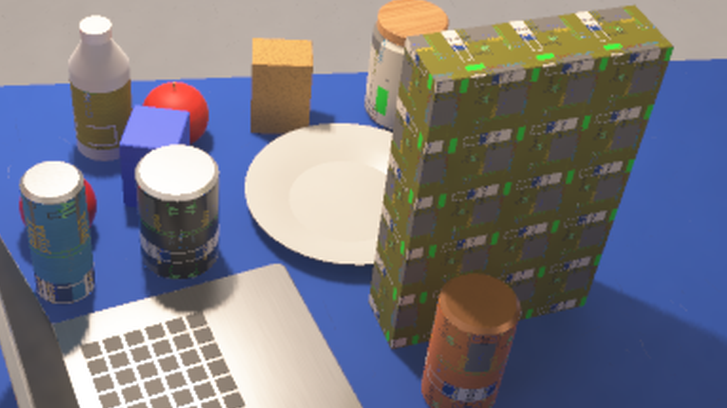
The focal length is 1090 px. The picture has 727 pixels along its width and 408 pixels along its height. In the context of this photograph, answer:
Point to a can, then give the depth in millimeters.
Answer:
(57, 232), 924 millimeters

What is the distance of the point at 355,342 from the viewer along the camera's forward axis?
99.1 cm

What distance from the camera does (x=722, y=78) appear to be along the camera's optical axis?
1.35 meters

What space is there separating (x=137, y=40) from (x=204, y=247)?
77.26 inches

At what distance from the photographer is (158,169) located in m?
0.97

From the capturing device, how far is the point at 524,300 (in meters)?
1.01

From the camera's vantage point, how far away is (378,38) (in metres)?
1.15

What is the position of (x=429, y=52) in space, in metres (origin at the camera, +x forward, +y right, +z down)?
(0.808, 0.049, -0.112)

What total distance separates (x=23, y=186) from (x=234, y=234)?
0.767 ft

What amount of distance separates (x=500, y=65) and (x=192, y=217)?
1.059 feet

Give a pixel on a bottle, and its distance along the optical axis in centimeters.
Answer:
(99, 90), 107.4 centimeters

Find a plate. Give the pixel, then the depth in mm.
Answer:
[323, 190], 1129 mm

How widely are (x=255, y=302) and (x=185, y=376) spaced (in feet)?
0.34

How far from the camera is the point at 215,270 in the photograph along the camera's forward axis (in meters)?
1.04

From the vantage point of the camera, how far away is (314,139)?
117.0cm

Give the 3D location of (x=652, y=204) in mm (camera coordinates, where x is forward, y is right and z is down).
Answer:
(1166, 306, 0)

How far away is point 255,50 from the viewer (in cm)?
114.4

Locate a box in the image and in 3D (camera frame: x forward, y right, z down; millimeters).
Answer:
[511,160], at (868, 117, -35)
